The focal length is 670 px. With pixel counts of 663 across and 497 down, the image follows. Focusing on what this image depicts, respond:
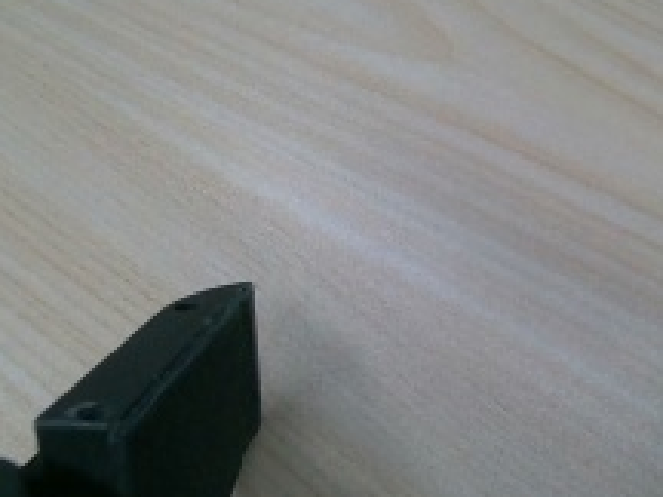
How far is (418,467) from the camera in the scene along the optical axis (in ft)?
0.324

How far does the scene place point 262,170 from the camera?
132mm

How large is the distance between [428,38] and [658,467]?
0.323ft

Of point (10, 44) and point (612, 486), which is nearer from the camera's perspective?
point (612, 486)

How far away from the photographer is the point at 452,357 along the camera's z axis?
0.107 m

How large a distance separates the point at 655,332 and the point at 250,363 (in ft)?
0.214

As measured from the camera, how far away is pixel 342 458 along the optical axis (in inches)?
3.99

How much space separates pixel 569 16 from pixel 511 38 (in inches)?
0.59

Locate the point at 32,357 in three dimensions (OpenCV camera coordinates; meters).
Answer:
(-0.048, 0.018, 0.118)

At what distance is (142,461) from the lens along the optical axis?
63 mm

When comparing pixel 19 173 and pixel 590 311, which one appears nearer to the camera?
pixel 590 311

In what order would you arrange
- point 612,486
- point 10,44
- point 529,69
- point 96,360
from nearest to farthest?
point 612,486, point 96,360, point 529,69, point 10,44

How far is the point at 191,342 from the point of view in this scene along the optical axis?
0.247 ft

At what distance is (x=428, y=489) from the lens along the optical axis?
3.81 inches

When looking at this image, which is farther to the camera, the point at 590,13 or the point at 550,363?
the point at 590,13

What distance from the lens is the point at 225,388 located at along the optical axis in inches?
3.17

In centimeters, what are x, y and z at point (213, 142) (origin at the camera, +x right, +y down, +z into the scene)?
(-2.2, -2.1, 13.7)

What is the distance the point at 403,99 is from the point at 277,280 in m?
0.047

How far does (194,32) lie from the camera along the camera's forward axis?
6.09 inches

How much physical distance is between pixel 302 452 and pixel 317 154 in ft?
0.188

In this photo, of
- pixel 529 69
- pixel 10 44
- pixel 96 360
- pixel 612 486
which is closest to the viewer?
pixel 612 486

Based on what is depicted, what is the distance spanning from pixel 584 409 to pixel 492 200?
4.2cm

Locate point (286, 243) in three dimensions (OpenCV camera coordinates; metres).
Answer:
(-0.007, -0.001, 0.123)
